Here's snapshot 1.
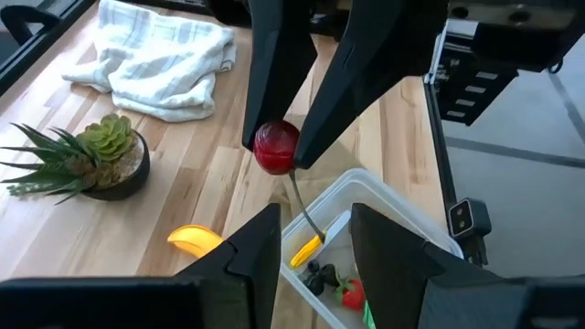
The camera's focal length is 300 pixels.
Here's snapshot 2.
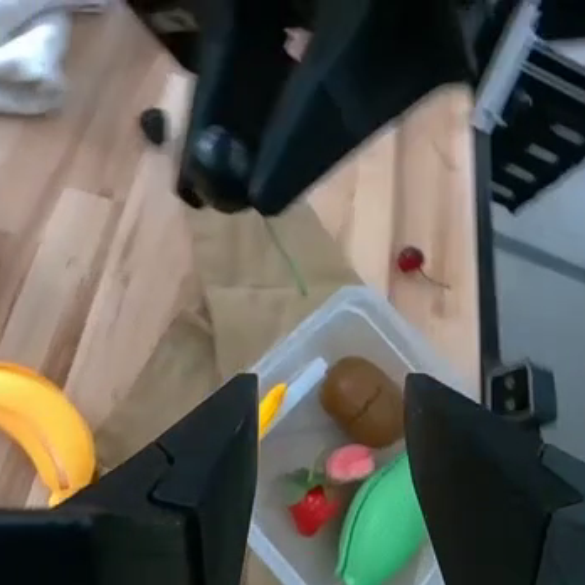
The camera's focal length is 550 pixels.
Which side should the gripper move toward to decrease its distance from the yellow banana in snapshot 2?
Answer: left
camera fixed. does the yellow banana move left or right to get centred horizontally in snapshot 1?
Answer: right
